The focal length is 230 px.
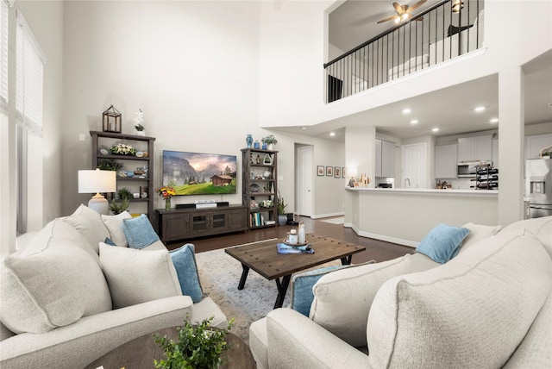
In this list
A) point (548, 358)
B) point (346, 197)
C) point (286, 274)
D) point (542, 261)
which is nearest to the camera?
point (548, 358)

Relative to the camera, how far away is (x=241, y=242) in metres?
4.50

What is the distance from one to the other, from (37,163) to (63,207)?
65.1 inches

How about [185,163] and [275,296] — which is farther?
[185,163]

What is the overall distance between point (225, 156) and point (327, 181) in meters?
3.69

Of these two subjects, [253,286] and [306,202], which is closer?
[253,286]

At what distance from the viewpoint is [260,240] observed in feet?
15.4

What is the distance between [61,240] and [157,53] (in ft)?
15.9

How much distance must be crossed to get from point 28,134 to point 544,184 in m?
6.79

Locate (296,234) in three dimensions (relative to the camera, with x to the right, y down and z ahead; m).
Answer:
(0.22, 0.56, 2.57)

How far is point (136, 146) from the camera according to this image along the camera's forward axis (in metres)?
4.47

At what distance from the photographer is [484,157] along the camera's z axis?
5.86m

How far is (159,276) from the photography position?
110 cm

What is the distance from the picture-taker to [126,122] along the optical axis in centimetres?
447

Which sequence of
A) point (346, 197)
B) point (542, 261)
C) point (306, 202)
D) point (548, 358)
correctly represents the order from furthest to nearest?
point (306, 202) → point (346, 197) → point (542, 261) → point (548, 358)

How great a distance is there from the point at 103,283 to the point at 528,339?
1531mm

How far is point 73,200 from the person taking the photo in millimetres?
3922

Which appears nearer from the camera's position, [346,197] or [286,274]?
[286,274]

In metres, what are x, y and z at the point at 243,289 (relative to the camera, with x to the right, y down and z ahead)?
(-0.35, 1.12, 2.48)

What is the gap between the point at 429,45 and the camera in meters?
4.33

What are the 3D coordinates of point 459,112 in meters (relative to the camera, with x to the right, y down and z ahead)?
(3.62, -1.42, 4.59)

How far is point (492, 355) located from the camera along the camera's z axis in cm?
51

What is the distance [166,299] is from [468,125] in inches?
279
